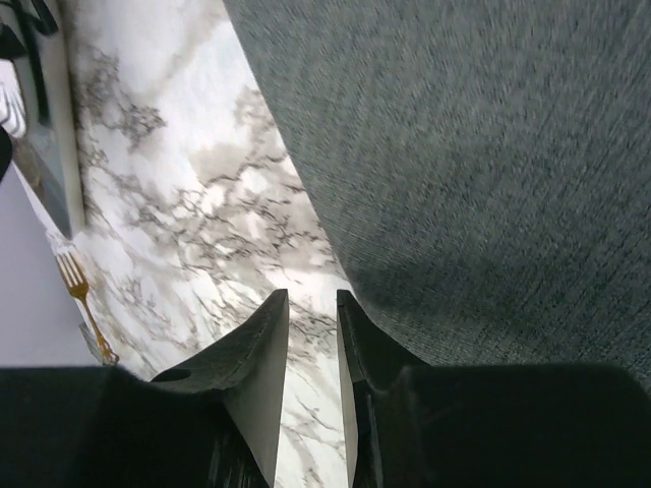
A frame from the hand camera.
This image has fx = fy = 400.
Q1. depth check: the golden fork near [76, 290] vs the surface at [347, 34], which is farther
(A) the golden fork near [76, 290]
(B) the surface at [347, 34]
A1. A

Q2. What's the spatial distance between the golden fork near [76, 290] and the surface at [566, 348]?
(A) 4829 millimeters
(B) 1242 millimeters
(C) 630 millimeters
(D) 2449 millimeters
A2. C

Q3. Give me the range from the camera to the surface at [51, 224].
(A) 601 millimeters
(B) 310 millimeters
A3. A

Q4. The surface at [30, 59] is further than the surface at [599, 346] by how much?
(A) 1892 millimeters
(B) 421 millimeters
(C) 198 millimeters
(D) 892 millimeters
A4. C

